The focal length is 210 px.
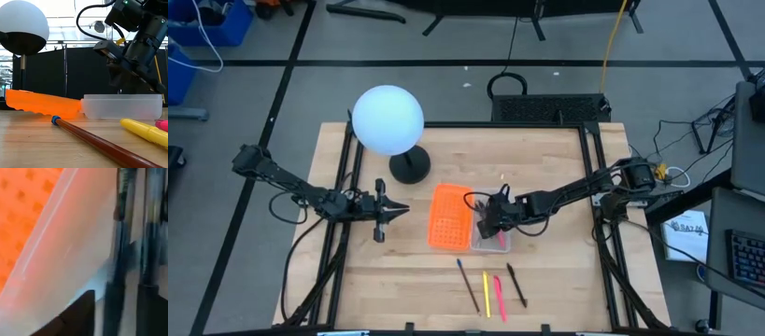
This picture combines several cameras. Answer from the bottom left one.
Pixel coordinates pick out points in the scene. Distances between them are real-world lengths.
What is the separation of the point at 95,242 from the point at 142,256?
0.113 feet

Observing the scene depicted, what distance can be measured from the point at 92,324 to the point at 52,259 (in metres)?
0.069

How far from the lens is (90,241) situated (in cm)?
13.2

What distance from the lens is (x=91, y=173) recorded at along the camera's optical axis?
132 millimetres

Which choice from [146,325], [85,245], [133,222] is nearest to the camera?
[146,325]

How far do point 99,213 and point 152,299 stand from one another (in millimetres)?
64

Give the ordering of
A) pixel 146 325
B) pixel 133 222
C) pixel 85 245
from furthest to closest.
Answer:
1. pixel 85 245
2. pixel 133 222
3. pixel 146 325

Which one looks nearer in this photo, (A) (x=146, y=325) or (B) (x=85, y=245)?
(A) (x=146, y=325)

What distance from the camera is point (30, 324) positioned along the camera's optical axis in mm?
161

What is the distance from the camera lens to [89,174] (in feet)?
0.436

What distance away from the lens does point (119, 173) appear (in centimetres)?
11.0

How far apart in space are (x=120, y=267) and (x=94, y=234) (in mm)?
31

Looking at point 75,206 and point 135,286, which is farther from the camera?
point 75,206

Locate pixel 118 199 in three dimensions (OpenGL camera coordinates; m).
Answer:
(0.018, 0.027, -0.110)

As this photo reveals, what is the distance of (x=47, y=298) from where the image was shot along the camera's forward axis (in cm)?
14.9

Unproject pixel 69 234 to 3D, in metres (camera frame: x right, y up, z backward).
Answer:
(-0.009, 0.012, -0.140)

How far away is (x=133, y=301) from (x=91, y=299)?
37 millimetres

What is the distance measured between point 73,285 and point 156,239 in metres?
0.064

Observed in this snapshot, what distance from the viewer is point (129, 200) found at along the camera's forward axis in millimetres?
107

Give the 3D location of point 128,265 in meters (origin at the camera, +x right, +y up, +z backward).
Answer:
(0.025, -0.007, -0.114)

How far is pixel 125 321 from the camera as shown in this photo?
4.75 inches

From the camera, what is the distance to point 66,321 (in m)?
0.069
